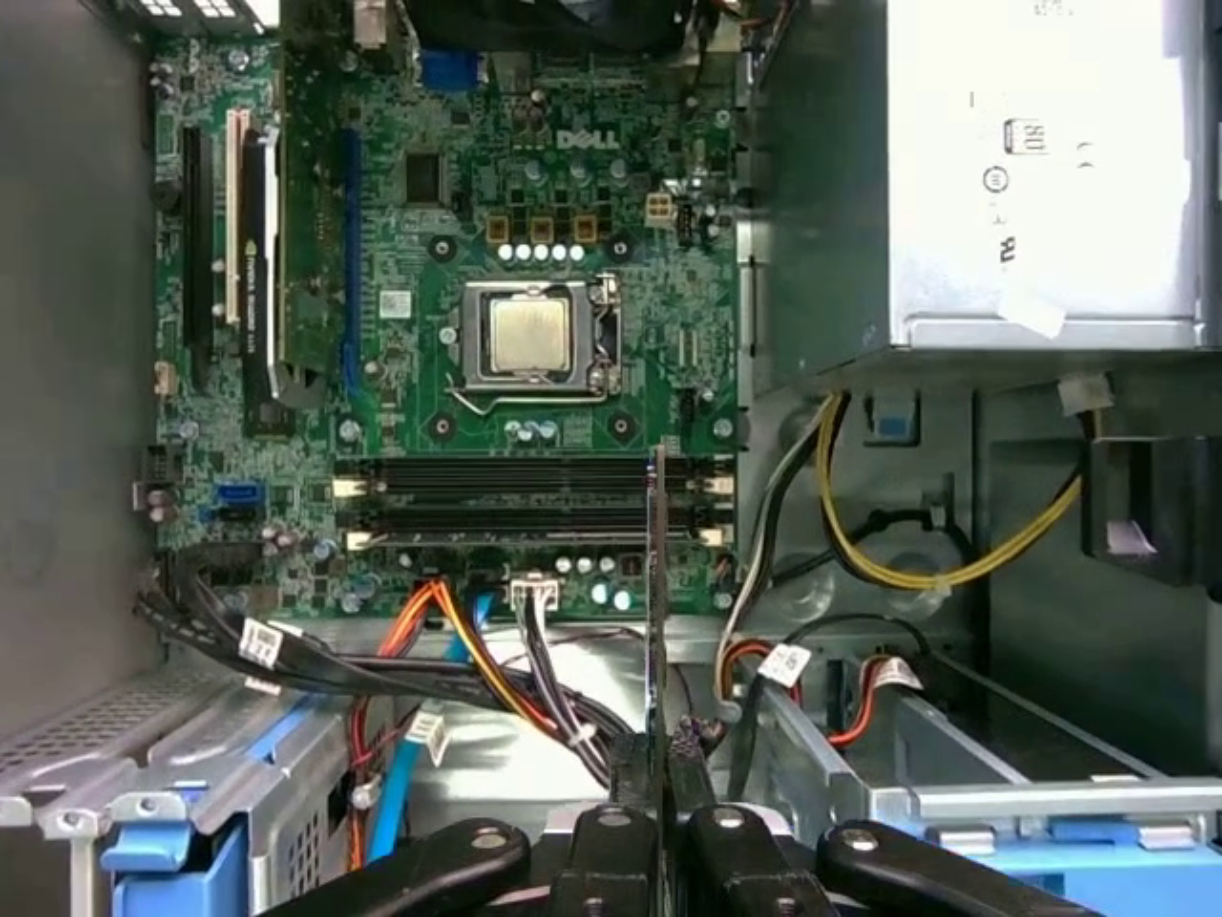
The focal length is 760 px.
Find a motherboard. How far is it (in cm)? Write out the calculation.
Location: (447, 272)
Opposite edges: (156, 318), (738, 341)
Size in pixels = √((738 − 156)² + (341 − 318)²) = 582 px
Real size ≈ 24.4 cm
Distance = focal length × real size / size in pixels = 760 × 24.4 / 582 = 31.9 cm
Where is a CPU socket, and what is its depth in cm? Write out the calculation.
Location: (541, 339)
Opposite edges: (463, 336), (619, 336)
Size in pixels = 619 − 463 = 156 px
Real size ≈ 6.5 cm
Distance = focal length × real size / size in pixels = 760 × 6.5 / 156 = 31.7 cm
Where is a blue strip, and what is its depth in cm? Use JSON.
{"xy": [392, 807], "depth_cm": 27.6}
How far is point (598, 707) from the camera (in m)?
0.276
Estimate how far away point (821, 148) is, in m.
0.234
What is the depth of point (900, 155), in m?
0.181
